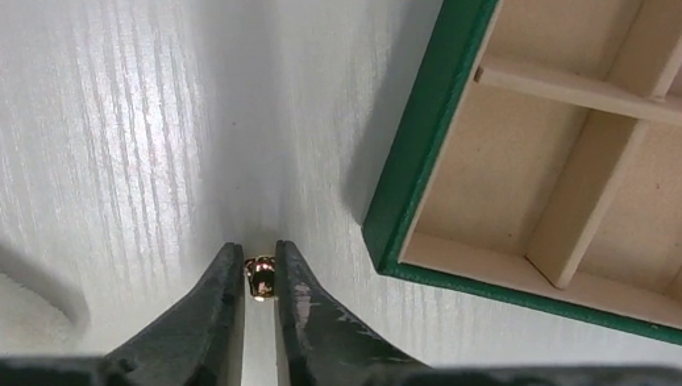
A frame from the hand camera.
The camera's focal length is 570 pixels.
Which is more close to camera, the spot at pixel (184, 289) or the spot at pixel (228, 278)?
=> spot at pixel (228, 278)
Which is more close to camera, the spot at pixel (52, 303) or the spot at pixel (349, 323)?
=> spot at pixel (349, 323)
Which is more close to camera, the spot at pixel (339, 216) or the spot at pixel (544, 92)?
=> spot at pixel (544, 92)
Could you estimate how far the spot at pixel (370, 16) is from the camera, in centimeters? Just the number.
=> 13.1
